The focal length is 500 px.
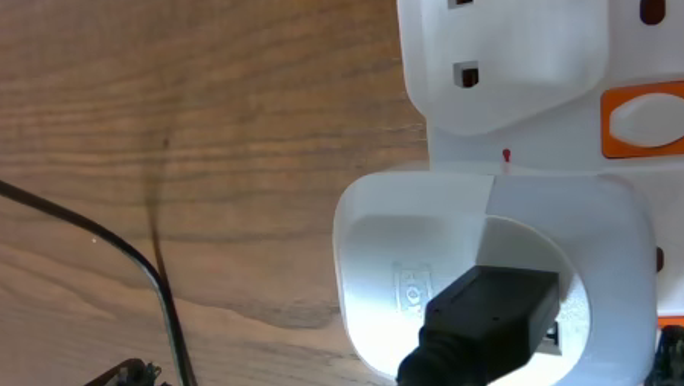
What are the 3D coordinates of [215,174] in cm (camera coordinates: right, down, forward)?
(-5.1, -0.7, 20.8)

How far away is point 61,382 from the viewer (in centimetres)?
31.6

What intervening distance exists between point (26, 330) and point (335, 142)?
268 millimetres

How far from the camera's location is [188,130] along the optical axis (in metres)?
0.211

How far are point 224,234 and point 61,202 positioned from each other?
0.115 meters

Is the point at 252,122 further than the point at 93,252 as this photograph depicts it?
No

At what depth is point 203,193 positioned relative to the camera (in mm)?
214

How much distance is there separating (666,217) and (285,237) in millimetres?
132

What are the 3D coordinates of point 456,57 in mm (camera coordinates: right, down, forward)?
(27, -32, 115)

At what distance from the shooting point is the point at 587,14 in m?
0.098

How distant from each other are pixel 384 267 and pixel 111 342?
8.92 inches

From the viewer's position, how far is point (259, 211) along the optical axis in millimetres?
199

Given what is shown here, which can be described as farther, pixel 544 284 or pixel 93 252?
pixel 93 252

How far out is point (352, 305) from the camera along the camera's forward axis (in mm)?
113

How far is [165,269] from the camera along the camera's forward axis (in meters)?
0.239

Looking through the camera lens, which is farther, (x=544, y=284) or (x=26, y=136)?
(x=26, y=136)

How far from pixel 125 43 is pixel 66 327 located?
175 mm

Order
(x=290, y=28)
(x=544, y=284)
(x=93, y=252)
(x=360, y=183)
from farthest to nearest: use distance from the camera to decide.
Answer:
(x=93, y=252)
(x=290, y=28)
(x=360, y=183)
(x=544, y=284)

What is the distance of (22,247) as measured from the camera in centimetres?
30.5

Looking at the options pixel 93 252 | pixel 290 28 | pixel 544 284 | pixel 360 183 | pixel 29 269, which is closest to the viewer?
pixel 544 284

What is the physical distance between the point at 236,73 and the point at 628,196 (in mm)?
147

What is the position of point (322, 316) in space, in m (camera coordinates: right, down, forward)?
(-0.007, 0.048, 0.194)

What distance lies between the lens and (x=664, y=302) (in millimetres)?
107
